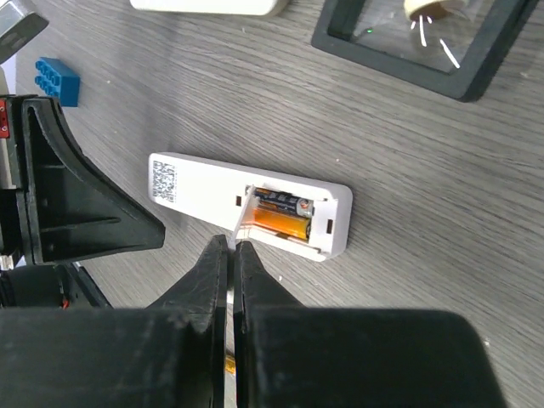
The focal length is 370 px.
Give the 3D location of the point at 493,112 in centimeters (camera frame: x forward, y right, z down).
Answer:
(14.2, 8.1, -3.4)

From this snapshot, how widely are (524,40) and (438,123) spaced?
37mm

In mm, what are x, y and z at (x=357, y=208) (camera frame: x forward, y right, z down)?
(182, 41, 2)

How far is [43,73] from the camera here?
0.36 meters

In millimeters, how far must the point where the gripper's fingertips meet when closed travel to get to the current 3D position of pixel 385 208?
73

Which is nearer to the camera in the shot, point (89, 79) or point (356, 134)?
point (356, 134)

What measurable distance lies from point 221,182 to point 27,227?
0.384 ft

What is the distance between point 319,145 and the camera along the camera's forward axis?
0.19m

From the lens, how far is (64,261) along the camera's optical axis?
227 millimetres

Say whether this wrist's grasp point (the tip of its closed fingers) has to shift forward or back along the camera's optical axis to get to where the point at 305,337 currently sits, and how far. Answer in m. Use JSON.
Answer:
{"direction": "back", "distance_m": 0.115}

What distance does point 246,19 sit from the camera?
0.687ft

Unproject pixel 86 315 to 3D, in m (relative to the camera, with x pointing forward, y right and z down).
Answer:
(0.033, -0.017, 0.010)

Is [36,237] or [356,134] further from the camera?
[36,237]

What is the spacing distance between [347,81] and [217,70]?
92mm

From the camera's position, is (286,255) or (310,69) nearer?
(310,69)

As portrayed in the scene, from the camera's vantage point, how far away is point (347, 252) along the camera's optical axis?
0.19 m

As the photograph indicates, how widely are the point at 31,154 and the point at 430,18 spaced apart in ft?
0.68

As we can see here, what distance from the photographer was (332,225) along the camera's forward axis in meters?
0.17

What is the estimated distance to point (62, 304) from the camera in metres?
0.42

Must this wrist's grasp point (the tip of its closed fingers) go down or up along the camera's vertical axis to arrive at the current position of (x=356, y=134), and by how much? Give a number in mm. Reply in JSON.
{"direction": "up", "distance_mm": 50}

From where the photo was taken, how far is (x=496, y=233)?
0.15m

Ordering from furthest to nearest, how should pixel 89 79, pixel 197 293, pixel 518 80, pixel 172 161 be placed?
1. pixel 89 79
2. pixel 172 161
3. pixel 518 80
4. pixel 197 293

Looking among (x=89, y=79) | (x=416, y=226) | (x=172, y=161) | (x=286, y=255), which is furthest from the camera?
(x=89, y=79)

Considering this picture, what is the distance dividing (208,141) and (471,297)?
0.562 feet

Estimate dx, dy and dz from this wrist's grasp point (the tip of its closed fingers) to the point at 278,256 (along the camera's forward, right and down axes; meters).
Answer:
(0.068, 0.019, 0.013)

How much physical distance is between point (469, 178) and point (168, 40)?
0.21 meters

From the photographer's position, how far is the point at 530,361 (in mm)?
145
